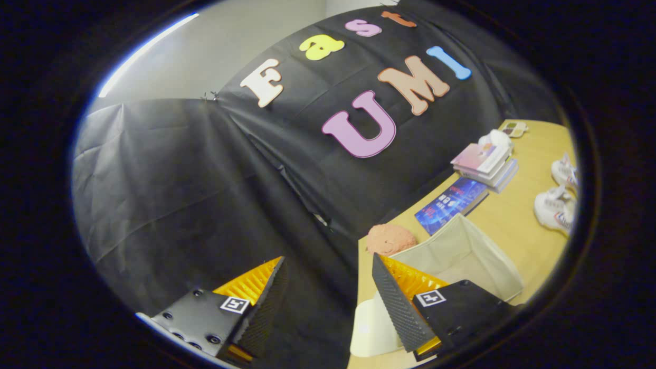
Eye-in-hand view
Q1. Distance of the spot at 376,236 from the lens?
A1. about 564 millimeters

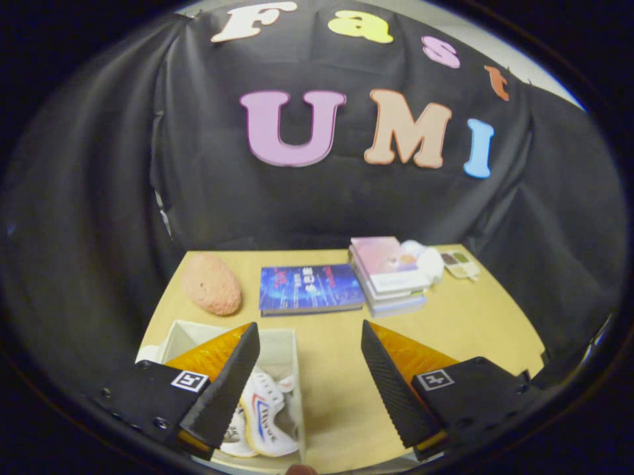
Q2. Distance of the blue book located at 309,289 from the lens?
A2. about 519 millimeters

